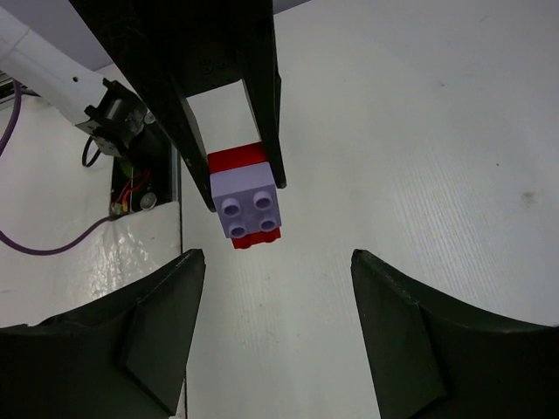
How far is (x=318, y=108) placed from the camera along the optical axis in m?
0.52

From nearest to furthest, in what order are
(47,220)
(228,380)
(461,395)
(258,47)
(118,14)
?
(461,395) → (118,14) → (258,47) → (228,380) → (47,220)

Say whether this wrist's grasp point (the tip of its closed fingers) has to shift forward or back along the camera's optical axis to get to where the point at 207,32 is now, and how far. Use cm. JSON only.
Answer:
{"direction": "forward", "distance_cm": 2.3}

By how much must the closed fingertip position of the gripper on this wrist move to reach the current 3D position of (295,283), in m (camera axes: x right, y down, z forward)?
(0.024, 0.072, 0.274)

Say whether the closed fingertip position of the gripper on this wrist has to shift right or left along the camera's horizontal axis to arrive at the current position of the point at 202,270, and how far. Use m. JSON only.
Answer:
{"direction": "left", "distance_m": 0.033}

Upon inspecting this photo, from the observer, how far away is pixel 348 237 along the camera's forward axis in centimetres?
42.7

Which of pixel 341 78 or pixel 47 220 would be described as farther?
pixel 47 220

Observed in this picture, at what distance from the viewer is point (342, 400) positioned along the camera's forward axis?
35.7 centimetres

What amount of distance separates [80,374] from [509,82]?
1.810ft

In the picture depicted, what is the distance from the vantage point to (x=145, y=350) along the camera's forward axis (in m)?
0.09

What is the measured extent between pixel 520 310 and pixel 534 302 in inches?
0.62

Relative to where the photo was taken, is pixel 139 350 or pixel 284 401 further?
pixel 284 401

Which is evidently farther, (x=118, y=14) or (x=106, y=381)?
(x=118, y=14)

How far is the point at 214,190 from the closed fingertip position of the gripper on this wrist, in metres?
0.05

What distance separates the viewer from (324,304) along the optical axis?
0.40 metres

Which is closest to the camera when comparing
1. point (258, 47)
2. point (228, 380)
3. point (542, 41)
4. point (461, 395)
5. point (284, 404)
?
point (461, 395)

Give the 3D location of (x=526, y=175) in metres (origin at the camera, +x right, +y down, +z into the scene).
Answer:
(0.289, -0.037, 0.394)

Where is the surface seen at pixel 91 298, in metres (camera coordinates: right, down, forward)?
(-0.275, 0.135, 0.506)

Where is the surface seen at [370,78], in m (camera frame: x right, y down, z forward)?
(0.143, -0.196, 0.518)

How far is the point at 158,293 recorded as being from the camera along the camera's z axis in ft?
0.32

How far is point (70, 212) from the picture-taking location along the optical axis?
0.59 meters

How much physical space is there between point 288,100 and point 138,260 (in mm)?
338

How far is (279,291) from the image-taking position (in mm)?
425

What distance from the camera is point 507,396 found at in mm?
51

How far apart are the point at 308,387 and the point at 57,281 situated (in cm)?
42.6

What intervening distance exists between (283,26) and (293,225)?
39.7 cm

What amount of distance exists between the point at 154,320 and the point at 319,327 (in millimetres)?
329
